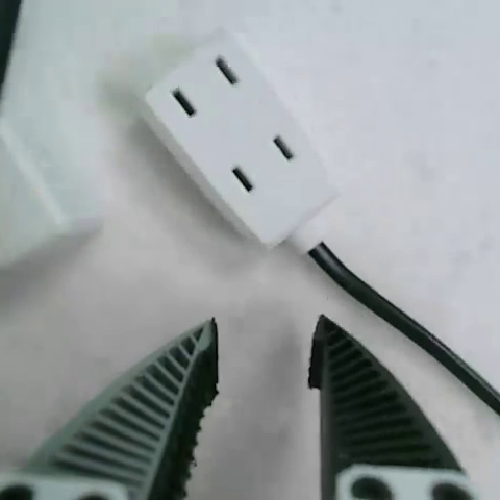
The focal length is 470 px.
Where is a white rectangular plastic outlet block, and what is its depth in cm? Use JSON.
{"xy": [214, 109], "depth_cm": 11.2}
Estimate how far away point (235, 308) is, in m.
0.14
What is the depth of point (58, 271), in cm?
13.0
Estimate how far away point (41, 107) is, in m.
0.13
